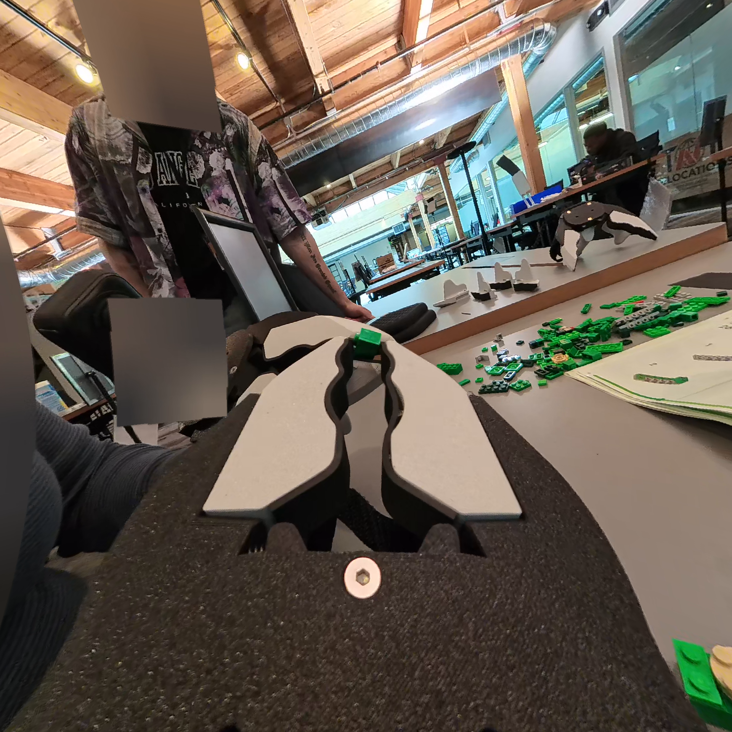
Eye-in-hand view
<question>Please tell me the depth of the open instruction booklet at <673, 380> as seen from the camera. I need it in cm. Answer in JSON.</question>
<answer>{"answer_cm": 25.0}</answer>
<question>Determine the distance from the small green brick at <367, 341> to the person at <178, 190>. I need it in cm. Answer in JSON.</question>
<answer>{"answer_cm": 87.4}</answer>
<question>depth from camera for the green plate at <697, 681>
I need it in cm. Answer in JSON.</question>
<answer>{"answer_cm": 9.9}</answer>
